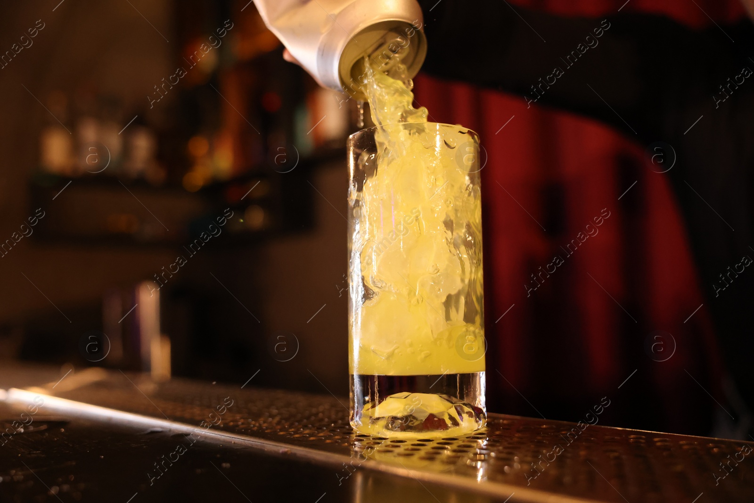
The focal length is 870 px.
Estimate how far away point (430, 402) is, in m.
0.422
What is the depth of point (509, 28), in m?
0.607
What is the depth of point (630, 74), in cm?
61.4
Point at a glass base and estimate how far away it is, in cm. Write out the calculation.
Location: (417, 405)
Edge pixels: (350, 405), (483, 403)
Apparent span = √((483 − 350)² + (405 − 403)²) = 133 px
True span ≈ 6.5 cm
Depth = focal length × true span ÷ apparent span = 870 × 6.5 ÷ 133 = 42.5 cm
